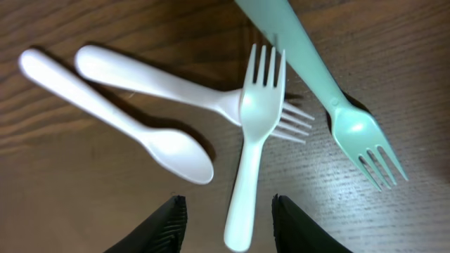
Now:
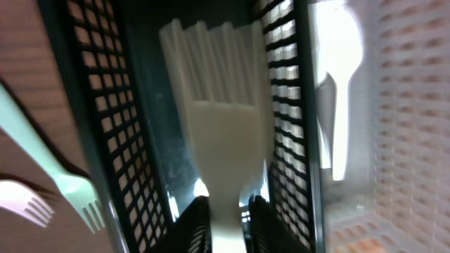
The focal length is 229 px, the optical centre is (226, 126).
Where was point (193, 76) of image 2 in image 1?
out of view
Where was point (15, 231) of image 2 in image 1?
[268, 181]
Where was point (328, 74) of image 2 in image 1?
out of view
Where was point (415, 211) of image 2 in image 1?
out of view
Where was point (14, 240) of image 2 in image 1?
[267, 191]
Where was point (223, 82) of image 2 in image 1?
out of view
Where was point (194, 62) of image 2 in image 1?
out of view
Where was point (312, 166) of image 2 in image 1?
out of view
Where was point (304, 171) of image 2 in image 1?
out of view
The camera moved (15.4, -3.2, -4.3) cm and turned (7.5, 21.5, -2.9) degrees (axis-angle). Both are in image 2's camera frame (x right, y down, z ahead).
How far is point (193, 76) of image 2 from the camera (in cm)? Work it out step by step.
In image 1: out of view, so can't triangulate
Estimated depth ≈ 18.2 cm
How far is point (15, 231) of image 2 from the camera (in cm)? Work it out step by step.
In image 1: (268, 181)
Lens distortion: small
Corrected for the turn = (268, 181) rotated by (-7.5, -21.5, 2.9) degrees = (177, 215)
Disparity in x = 177 − 15 = 162 px
Pixels from centre = 177 − 226 = -49 px
Depth = (focal length × move right − pixels from centre × move ahead) / disparity = (229 × 15.4 − (-49) × (-4.3)) / 162 = (3526.6 − 210.7) / 162 = 3315.9 / 162 = 20.5 cm
